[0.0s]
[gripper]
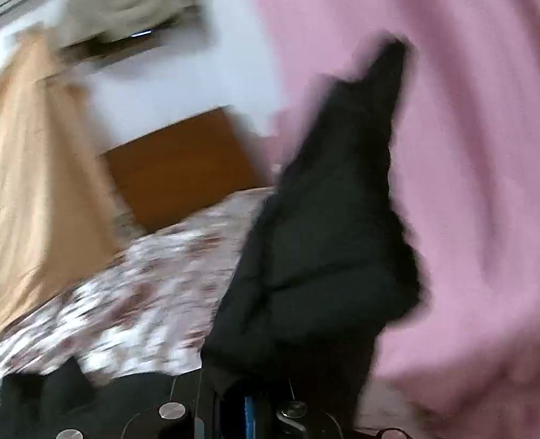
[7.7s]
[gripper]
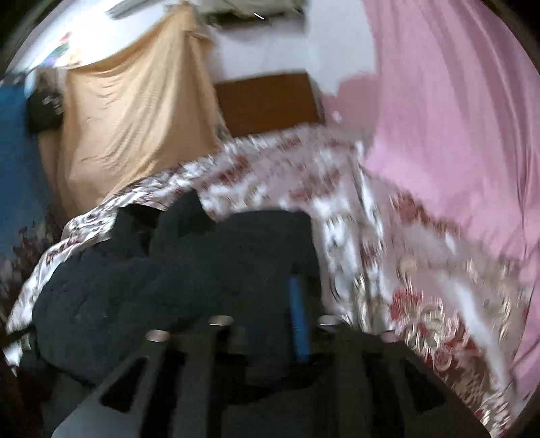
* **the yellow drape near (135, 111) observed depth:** 36 inches
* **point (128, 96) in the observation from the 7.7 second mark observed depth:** 36 inches
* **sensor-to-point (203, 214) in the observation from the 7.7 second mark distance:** 14 inches
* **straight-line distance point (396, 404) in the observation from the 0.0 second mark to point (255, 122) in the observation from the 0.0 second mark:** 60 inches
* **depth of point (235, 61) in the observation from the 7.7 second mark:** 46 inches
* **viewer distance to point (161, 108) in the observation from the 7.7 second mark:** 38 inches
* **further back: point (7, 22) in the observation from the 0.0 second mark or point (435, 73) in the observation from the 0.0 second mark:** point (7, 22) in the observation from the 0.0 second mark
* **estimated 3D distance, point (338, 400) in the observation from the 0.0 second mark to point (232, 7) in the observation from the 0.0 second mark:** 61 inches
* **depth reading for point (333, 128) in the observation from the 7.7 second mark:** 42 inches
